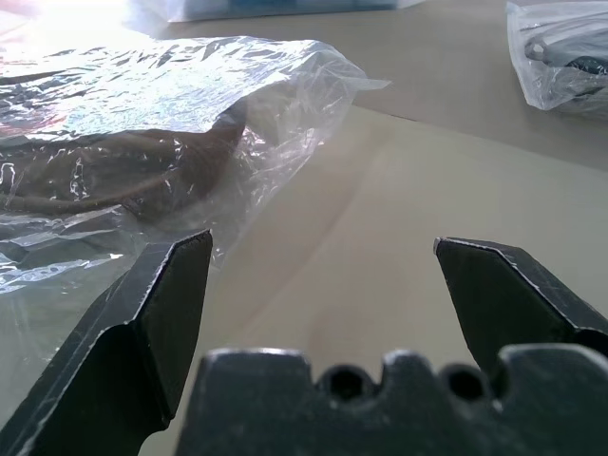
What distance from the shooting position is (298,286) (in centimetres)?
14.2

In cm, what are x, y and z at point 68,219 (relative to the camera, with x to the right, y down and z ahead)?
(-8.5, -0.3, 13.7)

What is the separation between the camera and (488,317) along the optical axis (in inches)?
3.14

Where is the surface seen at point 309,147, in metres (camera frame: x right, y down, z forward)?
(0.005, -0.041, 0.192)

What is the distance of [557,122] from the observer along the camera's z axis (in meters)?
0.209

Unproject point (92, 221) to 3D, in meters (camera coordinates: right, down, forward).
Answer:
(-0.075, -0.002, 0.135)

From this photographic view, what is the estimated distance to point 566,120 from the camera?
0.210 meters

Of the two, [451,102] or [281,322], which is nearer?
[281,322]

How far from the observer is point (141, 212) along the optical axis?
0.476 ft

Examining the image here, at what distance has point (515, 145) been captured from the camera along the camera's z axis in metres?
0.198

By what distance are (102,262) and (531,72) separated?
252 mm

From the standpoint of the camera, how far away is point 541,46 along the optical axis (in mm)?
222

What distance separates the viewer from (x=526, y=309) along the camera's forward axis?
6.7 cm

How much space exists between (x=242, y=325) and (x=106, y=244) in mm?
58

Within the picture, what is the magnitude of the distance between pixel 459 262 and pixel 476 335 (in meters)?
0.017

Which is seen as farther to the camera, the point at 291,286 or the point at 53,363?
the point at 291,286

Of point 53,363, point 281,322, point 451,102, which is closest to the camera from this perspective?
point 53,363

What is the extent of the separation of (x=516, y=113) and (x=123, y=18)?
1.226 feet

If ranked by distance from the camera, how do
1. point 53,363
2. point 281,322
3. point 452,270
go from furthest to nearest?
point 281,322 > point 452,270 > point 53,363

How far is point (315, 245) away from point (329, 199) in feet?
0.095

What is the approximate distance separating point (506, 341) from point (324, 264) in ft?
0.270

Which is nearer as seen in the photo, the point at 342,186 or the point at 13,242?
the point at 13,242

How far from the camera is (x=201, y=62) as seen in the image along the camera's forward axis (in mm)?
191
